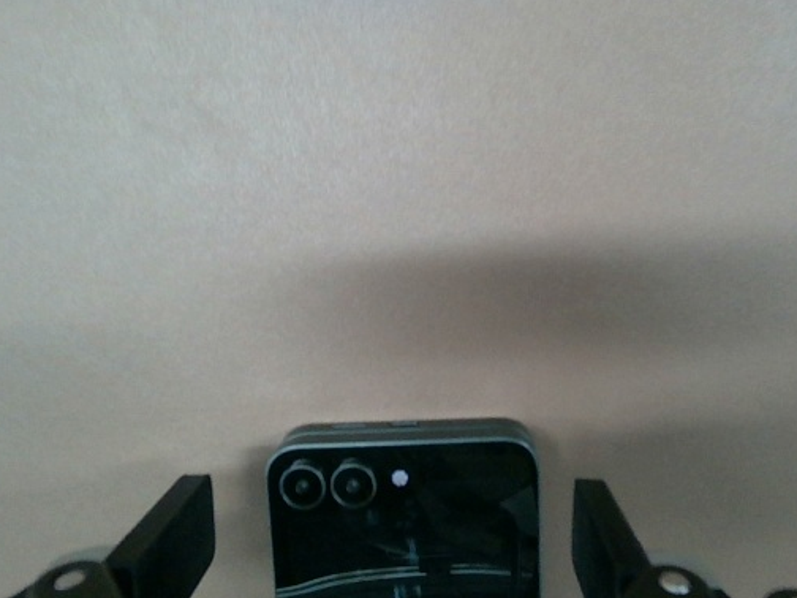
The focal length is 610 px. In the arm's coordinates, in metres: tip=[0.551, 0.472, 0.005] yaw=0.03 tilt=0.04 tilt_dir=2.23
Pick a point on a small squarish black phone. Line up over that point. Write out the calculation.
Small squarish black phone: at (402, 535)
Going straight down, the gripper lands at: (398, 494)
Error right in the picture ≈ 0.002 m
Error up in the picture ≈ -0.009 m
Picture right, in the arm's axes = (cos(yaw), sin(yaw)) = (cos(0.03), sin(0.03)) = (1.000, 0.030)
Picture up, in the arm's axes = (-sin(yaw), cos(yaw)) = (-0.030, 1.000)
Move = error right × picture right + error up × picture up = 0.002 × (1.000, 0.030) + (-0.009) × (-0.030, 1.000) = (0.002, -0.009) m
Target = tip + move = (0.551, 0.472) + (0.002, -0.009) = (0.553, 0.463) m
Distance to move = √(0.002² + (-0.009)²) = 0.009 m
Already lined up (within 0.02 m)? 0.009 < 0.02, so yes
